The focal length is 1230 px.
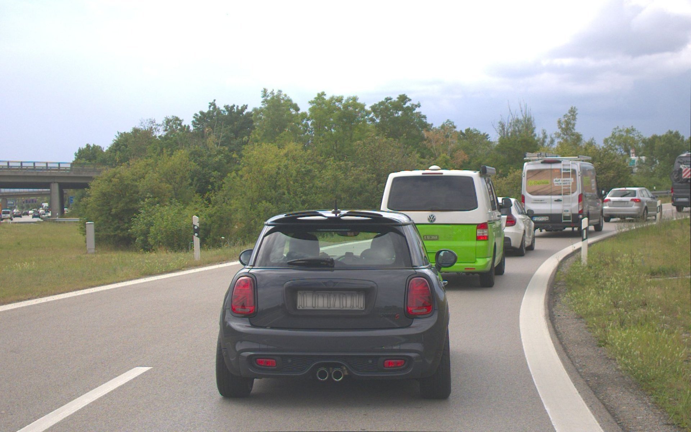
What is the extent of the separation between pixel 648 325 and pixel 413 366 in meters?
6.73

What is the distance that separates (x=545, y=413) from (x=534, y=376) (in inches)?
70.8

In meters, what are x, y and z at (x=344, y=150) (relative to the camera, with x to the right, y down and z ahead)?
(0.10, -3.33, 67.74)

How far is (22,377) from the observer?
1041 cm

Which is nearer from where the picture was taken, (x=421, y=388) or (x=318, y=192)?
(x=421, y=388)

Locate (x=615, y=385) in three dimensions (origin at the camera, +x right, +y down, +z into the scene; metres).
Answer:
(2.31, 1.46, 10.46)

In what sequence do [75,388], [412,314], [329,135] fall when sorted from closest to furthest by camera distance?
[412,314] → [75,388] → [329,135]

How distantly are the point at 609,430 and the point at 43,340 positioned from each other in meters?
7.06

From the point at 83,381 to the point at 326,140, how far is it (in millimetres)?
58181

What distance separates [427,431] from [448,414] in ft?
1.57

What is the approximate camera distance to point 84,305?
1718cm

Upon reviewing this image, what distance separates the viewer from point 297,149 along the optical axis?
2336 inches

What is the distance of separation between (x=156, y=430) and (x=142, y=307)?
9.01 meters

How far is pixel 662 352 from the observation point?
11.3 metres

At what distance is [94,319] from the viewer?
15.3 meters

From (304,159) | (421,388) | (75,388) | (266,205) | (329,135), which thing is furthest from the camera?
(329,135)

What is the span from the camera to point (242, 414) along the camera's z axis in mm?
8673

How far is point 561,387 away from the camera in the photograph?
9.97 meters

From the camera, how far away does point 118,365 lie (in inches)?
441

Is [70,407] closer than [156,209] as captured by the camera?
Yes

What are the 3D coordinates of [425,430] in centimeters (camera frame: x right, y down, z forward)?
(54, 143, 809)

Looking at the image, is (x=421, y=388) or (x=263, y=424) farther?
(x=421, y=388)

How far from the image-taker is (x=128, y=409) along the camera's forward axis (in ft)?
29.3
